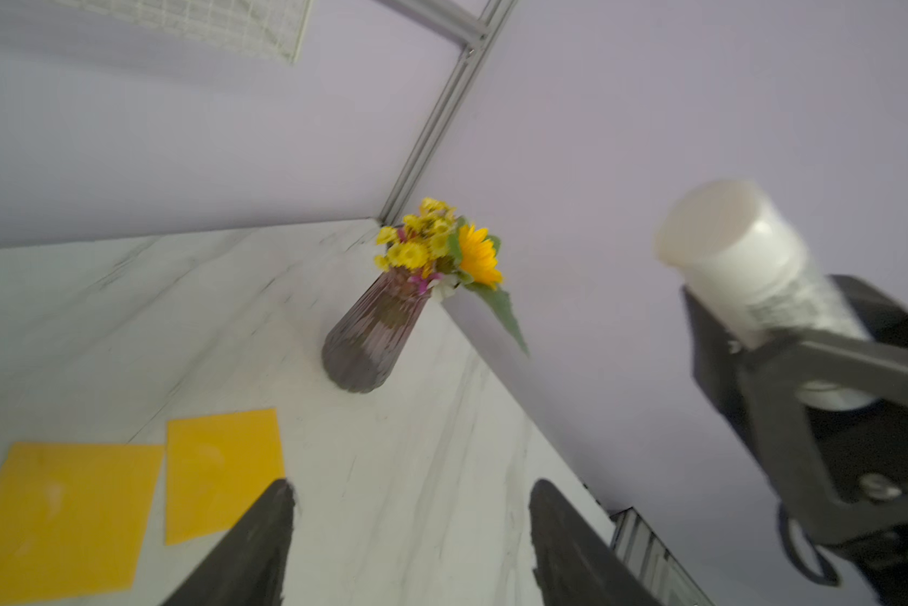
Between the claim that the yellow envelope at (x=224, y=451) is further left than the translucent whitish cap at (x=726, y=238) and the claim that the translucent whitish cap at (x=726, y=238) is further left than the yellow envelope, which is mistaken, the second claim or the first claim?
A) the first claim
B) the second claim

B

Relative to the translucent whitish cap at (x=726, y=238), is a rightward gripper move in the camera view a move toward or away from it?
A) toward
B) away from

A

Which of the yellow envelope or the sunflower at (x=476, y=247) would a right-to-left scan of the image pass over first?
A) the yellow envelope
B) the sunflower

B

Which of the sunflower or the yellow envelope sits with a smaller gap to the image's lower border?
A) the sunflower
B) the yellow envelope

B

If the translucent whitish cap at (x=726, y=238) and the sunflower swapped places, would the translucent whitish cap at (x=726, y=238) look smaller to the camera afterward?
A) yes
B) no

A

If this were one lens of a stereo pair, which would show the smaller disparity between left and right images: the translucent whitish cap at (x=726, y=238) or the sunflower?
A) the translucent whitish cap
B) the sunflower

B

